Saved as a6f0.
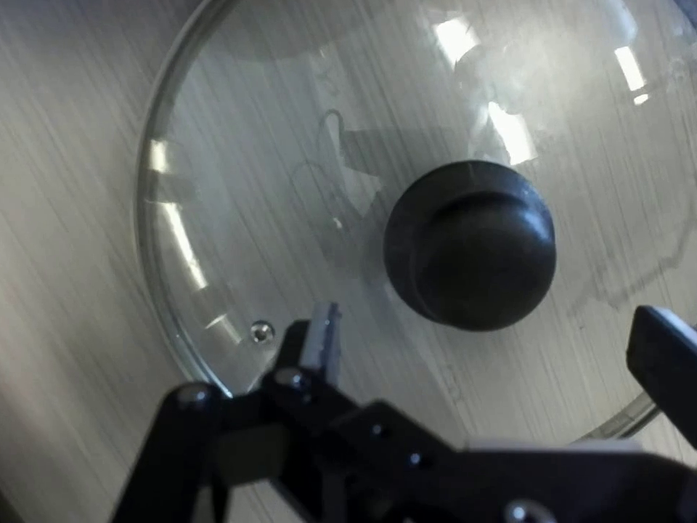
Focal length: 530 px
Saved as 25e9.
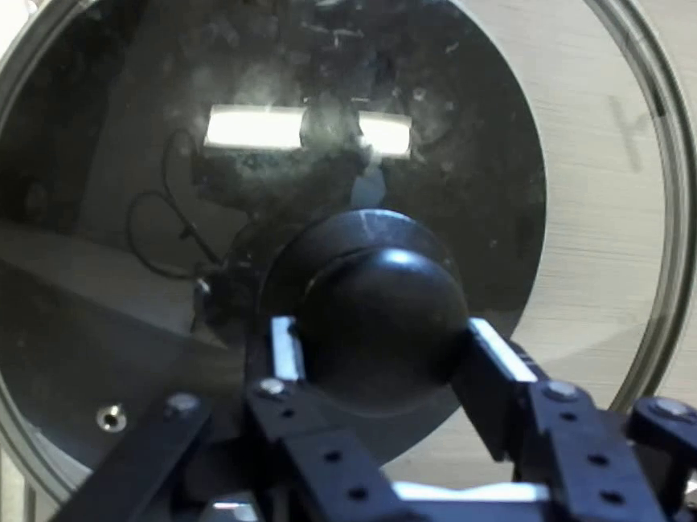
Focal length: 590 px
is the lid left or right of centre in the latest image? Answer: left
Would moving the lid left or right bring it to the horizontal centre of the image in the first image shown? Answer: left
